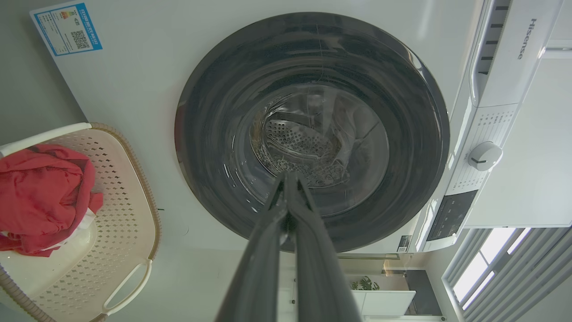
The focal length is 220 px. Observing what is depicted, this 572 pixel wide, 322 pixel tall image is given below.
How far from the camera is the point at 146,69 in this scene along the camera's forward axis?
0.354 metres

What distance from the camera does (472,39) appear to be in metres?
0.290

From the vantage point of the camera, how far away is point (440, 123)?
0.322m

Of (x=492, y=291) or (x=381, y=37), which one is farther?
(x=492, y=291)

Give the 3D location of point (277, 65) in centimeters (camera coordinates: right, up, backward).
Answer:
(-1.4, 16.0, -32.2)

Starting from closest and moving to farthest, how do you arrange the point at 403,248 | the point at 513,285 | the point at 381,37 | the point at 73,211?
the point at 381,37
the point at 73,211
the point at 403,248
the point at 513,285

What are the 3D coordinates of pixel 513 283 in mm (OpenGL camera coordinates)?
(2018, -987, -1820)

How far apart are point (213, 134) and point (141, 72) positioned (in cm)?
15.4

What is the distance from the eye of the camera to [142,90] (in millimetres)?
375

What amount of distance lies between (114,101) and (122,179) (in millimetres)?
149

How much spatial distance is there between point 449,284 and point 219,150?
141.34 inches

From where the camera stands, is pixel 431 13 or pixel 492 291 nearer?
pixel 431 13

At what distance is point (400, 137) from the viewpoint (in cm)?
36.0

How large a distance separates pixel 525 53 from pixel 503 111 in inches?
3.63

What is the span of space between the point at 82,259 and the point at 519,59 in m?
0.854

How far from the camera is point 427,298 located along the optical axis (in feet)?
9.685

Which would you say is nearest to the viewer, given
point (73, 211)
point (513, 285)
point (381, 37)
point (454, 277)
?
point (381, 37)

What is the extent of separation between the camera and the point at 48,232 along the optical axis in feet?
0.997

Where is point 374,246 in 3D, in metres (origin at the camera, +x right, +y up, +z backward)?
(0.221, -0.186, -0.549)

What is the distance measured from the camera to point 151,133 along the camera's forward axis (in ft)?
1.392

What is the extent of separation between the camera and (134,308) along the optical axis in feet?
1.956

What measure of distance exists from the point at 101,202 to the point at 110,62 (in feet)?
0.910

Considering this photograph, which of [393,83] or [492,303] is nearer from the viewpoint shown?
[393,83]
